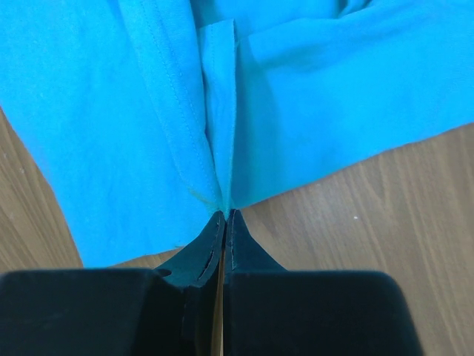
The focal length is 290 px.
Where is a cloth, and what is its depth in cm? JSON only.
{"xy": [161, 114], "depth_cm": 15.6}
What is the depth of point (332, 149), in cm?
17.4
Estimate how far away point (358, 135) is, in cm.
17.0
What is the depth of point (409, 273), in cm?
19.4
